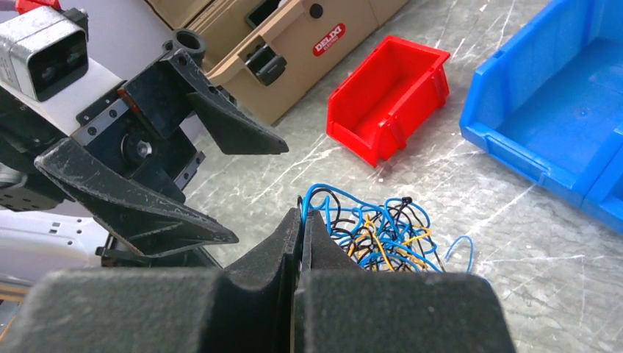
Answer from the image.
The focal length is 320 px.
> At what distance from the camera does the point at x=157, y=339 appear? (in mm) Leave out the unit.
29
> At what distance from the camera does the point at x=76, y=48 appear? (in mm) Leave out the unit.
200
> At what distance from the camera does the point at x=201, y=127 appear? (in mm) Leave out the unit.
787
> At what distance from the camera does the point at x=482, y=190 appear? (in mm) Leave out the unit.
398
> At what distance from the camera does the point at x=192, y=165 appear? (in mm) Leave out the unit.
292
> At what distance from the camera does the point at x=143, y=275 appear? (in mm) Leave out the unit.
33
